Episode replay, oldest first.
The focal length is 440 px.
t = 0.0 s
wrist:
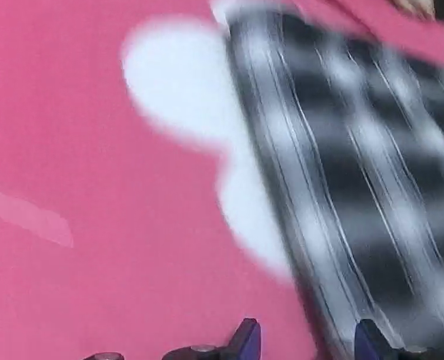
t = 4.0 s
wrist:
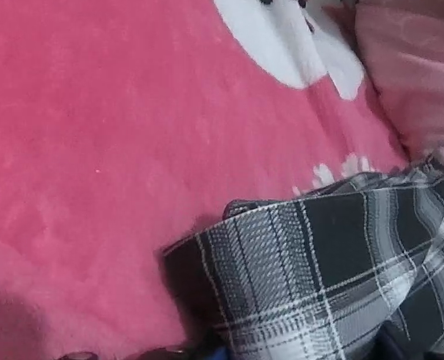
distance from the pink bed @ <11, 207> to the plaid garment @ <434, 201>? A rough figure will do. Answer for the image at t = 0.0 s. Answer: 208 mm.
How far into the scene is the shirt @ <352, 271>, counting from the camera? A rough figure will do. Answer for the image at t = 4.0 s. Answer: 129 mm.
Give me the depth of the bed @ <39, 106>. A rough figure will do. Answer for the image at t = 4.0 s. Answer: 128 mm.
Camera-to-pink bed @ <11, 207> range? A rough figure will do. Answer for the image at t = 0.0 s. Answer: 157 mm.
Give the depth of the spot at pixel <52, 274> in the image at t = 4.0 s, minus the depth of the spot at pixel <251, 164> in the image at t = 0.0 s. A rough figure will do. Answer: -109 mm.
